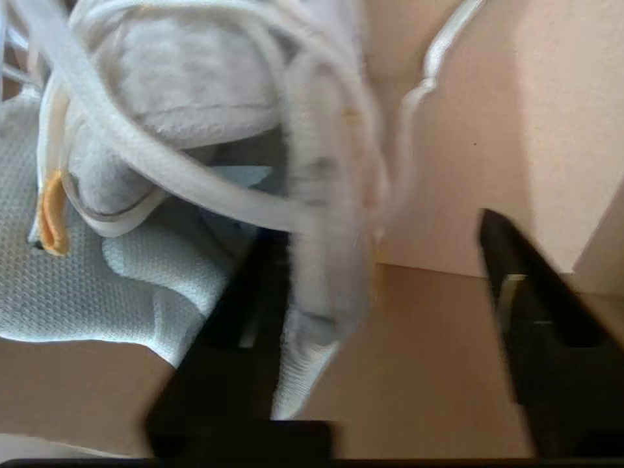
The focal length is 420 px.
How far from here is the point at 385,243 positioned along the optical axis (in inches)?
8.02

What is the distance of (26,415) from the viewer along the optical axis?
156 millimetres

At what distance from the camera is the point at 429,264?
0.21m

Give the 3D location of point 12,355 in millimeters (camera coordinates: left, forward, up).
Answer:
(117, 175, -47)

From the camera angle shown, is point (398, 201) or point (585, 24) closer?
point (585, 24)

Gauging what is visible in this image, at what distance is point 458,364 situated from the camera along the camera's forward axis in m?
0.17

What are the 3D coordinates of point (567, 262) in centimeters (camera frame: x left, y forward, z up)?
(-12.5, 19.3, -1.4)

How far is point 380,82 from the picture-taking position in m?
0.16

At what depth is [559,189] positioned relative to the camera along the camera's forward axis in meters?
0.17

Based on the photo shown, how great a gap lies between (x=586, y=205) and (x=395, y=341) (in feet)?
0.35

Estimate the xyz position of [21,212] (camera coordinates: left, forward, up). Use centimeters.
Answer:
(6.4, 10.0, 0.5)

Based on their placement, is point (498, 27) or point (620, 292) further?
point (620, 292)

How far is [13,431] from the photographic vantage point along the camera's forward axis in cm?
15.2

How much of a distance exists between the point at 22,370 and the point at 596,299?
25.5 centimetres

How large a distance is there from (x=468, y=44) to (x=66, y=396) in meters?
0.20

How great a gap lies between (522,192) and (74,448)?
19.8cm

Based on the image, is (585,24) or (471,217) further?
(471,217)

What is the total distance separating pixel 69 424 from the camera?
0.15m

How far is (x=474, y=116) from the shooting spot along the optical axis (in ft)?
0.53

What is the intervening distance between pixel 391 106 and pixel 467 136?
3.4 cm

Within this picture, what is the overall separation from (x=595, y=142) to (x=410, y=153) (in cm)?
7.6
